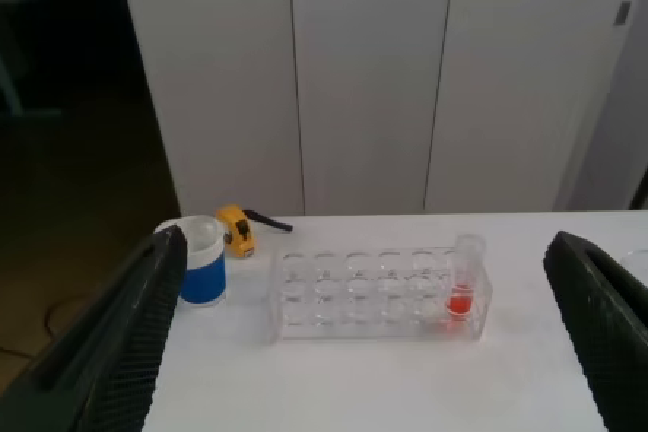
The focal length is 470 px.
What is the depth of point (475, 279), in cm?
49.3
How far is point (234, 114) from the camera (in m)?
1.27
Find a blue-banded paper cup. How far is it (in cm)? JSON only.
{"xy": [205, 278], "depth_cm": 54.7}
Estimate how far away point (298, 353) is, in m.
0.52
